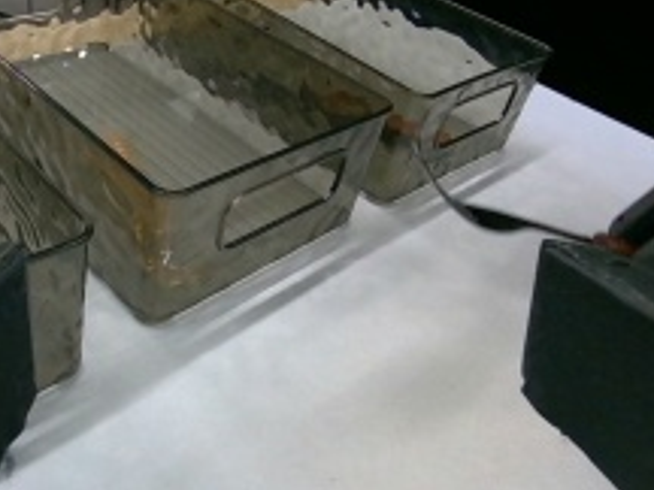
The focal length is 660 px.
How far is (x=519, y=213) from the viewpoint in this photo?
438 mm

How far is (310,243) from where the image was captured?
1.193 ft

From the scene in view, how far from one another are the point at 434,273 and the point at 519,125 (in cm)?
22.0

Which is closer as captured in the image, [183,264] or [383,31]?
[183,264]

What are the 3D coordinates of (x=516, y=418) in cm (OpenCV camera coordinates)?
(8.2, 7.7, 30.6)

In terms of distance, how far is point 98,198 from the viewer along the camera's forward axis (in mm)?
274

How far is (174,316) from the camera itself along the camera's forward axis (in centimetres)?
29.7

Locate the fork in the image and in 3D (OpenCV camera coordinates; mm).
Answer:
(498, 219), at (104, -16, 428)

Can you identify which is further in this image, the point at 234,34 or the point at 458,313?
the point at 234,34

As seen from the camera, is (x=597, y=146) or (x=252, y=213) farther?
(x=597, y=146)

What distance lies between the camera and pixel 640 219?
319 millimetres

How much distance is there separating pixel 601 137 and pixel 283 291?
342mm

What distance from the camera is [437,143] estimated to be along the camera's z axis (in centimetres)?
41.6

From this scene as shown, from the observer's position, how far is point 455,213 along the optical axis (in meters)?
0.423

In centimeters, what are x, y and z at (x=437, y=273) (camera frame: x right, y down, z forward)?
(5.9, 1.6, 37.2)

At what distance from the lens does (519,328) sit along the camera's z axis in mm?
354

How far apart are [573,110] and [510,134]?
123 mm

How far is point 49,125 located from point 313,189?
0.550ft
